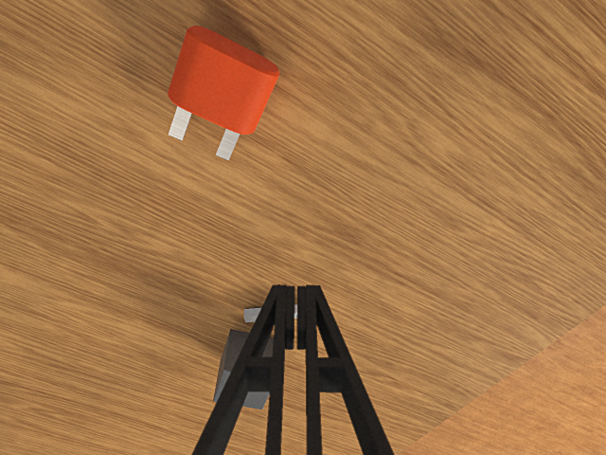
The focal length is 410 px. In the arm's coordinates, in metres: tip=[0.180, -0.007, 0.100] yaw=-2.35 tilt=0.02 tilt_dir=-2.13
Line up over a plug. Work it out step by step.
Plug: at (220, 86)
Going straight down, the gripper lands at: (295, 163)
Gap right in the image ≈ -0.030 m
Gap up in the image ≈ 0.043 m
Image right, in the arm's axes = (cos(yaw), sin(yaw)) = (cos(-2.35), sin(-2.35)) = (-0.703, -0.711)
Image up, in the arm's axes = (-sin(yaw), cos(yaw)) = (0.711, -0.703)
Move = gap right · image right + gap up · image up = -0.030 · (-0.703, -0.711) + 0.043 · (0.711, -0.703) = (0.052, -0.009) m
Goal = tip + move = (0.180, -0.007) + (0.052, -0.009) = (0.232, -0.016) m
Distance to move = √(0.052² + (-0.009)²) = 0.053 m
Lined up before the move (within 0.02 m)? 0.053 ≥ 0.02, so no
